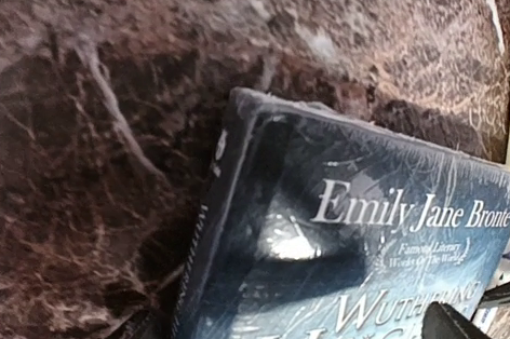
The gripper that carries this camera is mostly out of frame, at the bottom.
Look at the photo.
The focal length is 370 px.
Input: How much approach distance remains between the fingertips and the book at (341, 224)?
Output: 0.9 cm
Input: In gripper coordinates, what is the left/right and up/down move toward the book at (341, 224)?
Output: 1.1 cm right / 3.1 cm up
